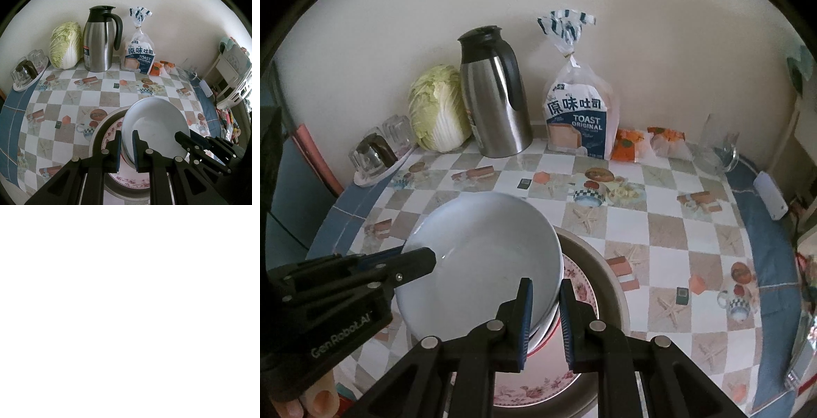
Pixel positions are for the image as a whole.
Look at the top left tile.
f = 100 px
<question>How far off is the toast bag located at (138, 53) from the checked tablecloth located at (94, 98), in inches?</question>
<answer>about 9.2 in</answer>
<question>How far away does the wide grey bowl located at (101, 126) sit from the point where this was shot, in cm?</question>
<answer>about 20.8 cm</answer>
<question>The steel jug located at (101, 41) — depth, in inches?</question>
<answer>about 10.7 in</answer>
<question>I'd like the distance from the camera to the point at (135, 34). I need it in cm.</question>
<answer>about 29.6 cm</answer>
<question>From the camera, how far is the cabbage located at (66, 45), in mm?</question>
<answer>about 245 mm</answer>
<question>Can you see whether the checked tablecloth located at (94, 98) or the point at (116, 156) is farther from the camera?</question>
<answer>the checked tablecloth located at (94, 98)</answer>
